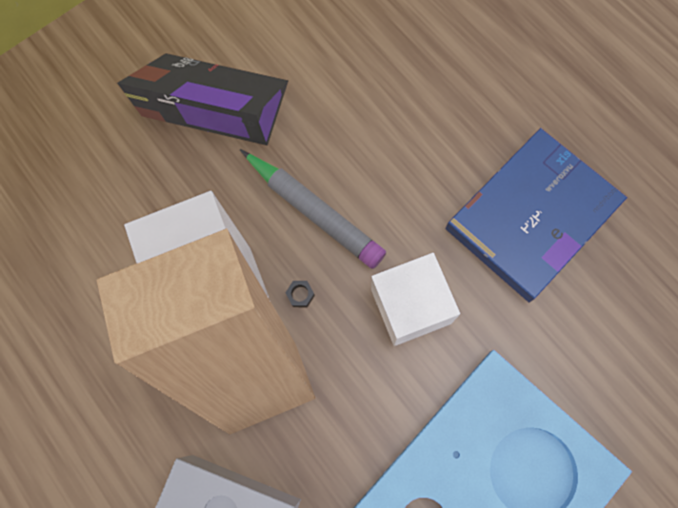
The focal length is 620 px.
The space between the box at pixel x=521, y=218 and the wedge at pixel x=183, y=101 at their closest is 14 cm.
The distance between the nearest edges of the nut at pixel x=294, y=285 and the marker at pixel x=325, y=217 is 3 cm.
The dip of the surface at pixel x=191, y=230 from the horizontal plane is 0°.
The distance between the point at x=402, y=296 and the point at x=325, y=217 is 8 cm.
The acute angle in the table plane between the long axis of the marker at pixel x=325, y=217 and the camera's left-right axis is 40°.
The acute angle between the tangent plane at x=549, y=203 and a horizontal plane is 0°.
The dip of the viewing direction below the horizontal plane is 75°.
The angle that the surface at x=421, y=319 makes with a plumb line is 90°.
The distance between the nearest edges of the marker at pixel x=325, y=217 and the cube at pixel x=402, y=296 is 1 cm.
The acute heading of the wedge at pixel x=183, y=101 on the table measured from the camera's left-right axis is 15°.
